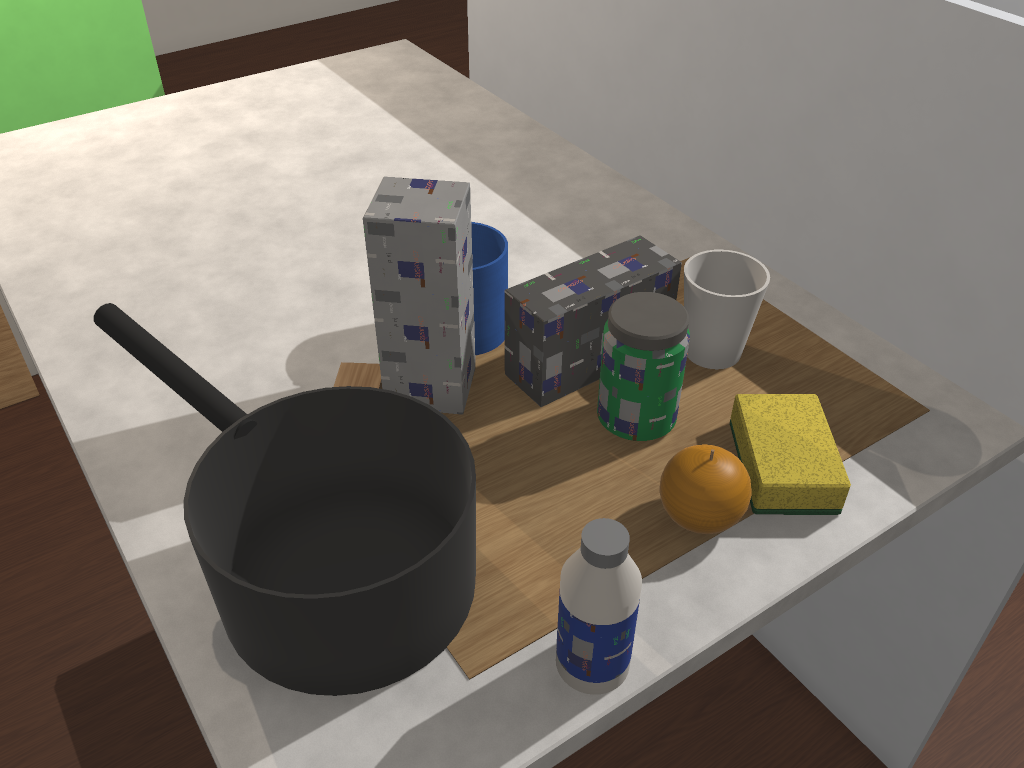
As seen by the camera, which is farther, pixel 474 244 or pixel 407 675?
pixel 474 244

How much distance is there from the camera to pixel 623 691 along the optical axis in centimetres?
65.3

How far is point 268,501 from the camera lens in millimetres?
753

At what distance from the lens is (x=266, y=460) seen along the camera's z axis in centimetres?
73.0

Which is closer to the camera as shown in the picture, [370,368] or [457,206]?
[457,206]

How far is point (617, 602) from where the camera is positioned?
0.589 meters

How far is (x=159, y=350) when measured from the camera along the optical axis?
0.729m

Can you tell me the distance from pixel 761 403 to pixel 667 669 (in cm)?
27.0

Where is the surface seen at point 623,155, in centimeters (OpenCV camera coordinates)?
(17.1, -35.0, 142.6)

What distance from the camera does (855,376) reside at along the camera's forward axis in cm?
91.2

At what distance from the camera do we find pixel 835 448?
784 millimetres

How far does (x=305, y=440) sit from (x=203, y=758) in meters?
0.935

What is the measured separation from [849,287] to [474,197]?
47.9 cm

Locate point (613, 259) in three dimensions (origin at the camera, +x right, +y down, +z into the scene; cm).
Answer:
(9.6, -11.8, 88.5)

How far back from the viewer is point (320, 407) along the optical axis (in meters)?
0.729

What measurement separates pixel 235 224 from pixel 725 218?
0.651 meters

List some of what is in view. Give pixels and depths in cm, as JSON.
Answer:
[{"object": "sponge", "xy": [788, 455], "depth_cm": 77.8}, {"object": "pot", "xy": [326, 526], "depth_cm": 76.0}]
